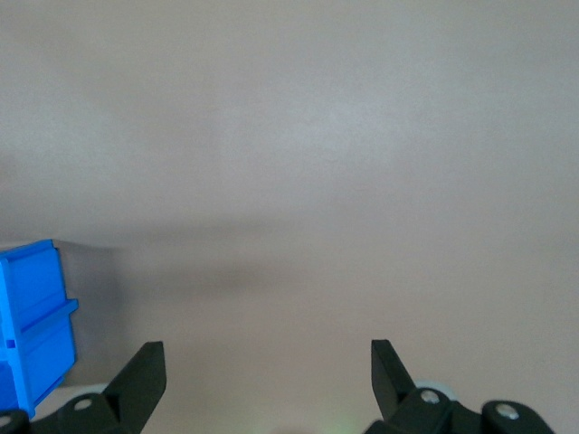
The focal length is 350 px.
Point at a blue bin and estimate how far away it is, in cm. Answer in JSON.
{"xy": [37, 344], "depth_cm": 54.6}
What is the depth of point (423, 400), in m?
0.102
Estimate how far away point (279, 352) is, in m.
0.665
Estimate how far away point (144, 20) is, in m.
0.575
